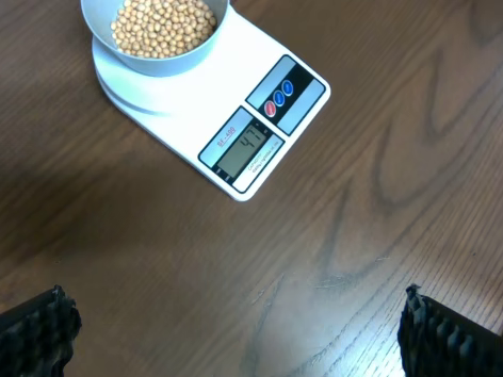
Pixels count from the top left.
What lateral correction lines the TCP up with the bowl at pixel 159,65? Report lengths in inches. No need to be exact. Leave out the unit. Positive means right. -3
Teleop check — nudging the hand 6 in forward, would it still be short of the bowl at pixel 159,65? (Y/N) Y.
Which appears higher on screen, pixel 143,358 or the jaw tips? The jaw tips.
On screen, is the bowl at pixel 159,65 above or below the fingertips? Above.
